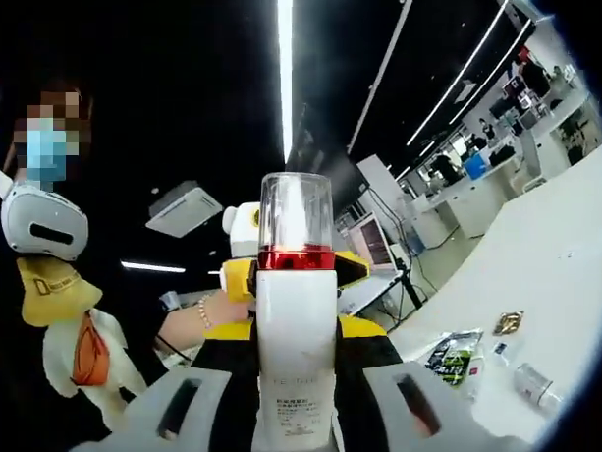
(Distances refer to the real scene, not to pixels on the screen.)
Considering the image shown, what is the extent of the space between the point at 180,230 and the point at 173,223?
10.86 inches

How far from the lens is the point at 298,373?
0.09m

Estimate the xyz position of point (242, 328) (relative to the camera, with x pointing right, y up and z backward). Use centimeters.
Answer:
(-2.9, -5.1, -9.0)

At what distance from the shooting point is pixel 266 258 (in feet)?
0.32

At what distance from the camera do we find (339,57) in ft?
6.15

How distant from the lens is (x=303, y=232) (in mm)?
101

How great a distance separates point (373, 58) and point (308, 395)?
3.20 m

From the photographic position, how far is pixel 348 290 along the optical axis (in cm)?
90.3

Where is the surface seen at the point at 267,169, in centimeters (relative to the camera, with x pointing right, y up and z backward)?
(-54.2, 92.2, -327.0)

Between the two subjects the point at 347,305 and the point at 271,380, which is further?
the point at 347,305

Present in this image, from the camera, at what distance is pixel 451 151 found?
4.36 meters

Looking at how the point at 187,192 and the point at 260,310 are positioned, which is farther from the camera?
the point at 187,192

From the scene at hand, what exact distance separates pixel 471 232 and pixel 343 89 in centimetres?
274.2

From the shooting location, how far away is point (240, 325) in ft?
0.31

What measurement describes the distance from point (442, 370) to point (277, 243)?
427mm

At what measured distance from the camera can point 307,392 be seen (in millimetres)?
83

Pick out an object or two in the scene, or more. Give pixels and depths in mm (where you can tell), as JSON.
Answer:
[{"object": "green packet", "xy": [453, 355], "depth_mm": 273}, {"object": "small bottle", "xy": [531, 384]}, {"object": "gold wrapper", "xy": [507, 322]}]
